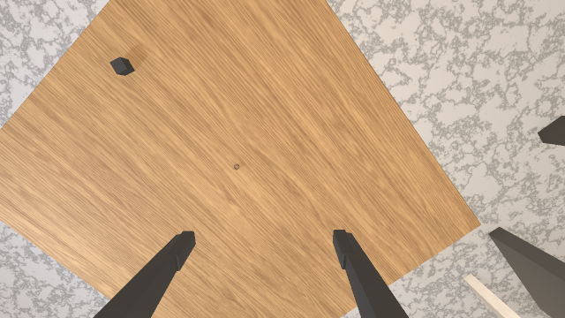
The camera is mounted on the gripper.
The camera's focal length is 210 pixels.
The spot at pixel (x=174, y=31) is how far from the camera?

13.3 in

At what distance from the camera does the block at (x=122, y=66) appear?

13.1 in

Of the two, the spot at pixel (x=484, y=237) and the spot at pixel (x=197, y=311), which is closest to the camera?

the spot at pixel (x=197, y=311)

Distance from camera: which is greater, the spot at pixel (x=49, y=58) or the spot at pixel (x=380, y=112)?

the spot at pixel (x=49, y=58)

